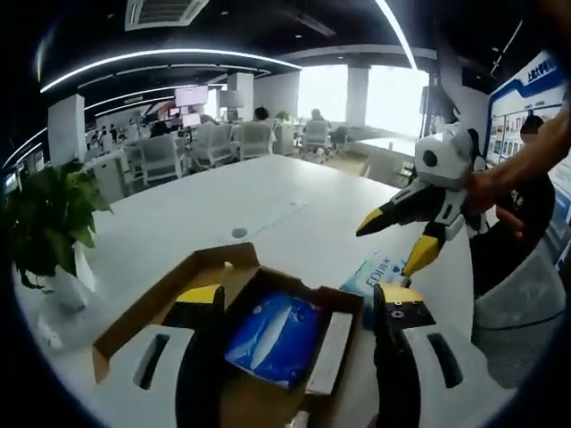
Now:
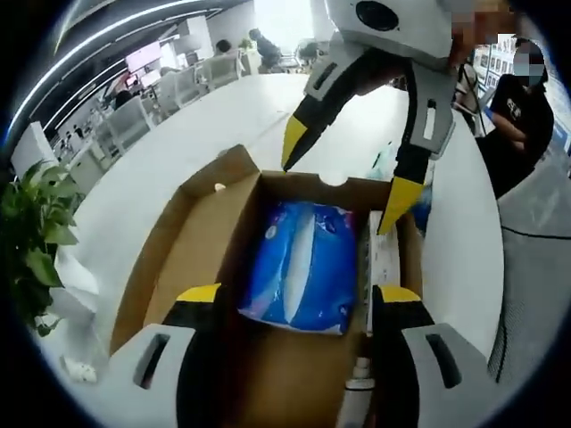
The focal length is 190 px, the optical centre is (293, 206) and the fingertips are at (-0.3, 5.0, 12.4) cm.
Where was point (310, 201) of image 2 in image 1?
[291, 295]
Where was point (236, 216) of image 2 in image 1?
[235, 294]
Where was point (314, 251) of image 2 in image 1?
[284, 329]
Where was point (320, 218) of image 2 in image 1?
[295, 309]
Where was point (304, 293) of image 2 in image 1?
[268, 354]
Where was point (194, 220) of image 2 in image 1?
[199, 282]
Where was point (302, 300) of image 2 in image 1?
[266, 358]
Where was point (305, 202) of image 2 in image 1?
[287, 296]
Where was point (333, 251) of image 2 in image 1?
[297, 333]
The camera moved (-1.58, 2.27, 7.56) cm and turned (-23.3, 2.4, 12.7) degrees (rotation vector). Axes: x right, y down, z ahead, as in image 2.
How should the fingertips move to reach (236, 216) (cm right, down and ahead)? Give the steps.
Same point in image 1: (235, 294)
Lens distortion: too large to triangulate
Estimated depth ≈ 16.4 cm
Right of the camera ≈ -5.1 cm
Down from the camera ≈ 0.8 cm
Offset = (right, down, depth) − fingertips = (-5.1, 0.8, 16.4) − (-0.3, 5.0, 12.4) = (-4.8, -4.2, 4.0) cm
Is that point where the fingertips would close? no
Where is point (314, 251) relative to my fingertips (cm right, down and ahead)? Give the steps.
Same point in image 1: (284, 329)
Lens distortion: too large to triangulate
Estimated depth ≈ 16.2 cm
Right of the camera = (x − centre x) × depth ÷ focal length = (314 − 293) × 16.2 ÷ 190 = 1.8 cm
Down from the camera = (y − centre y) × depth ÷ focal length = (251 − 206) × 16.2 ÷ 190 = 3.8 cm
Offset = (right, down, depth) − fingertips = (1.8, 3.8, 16.2) − (-0.3, 5.0, 12.4) = (2.1, -1.2, 3.8) cm
Is that point where the fingertips would close? no
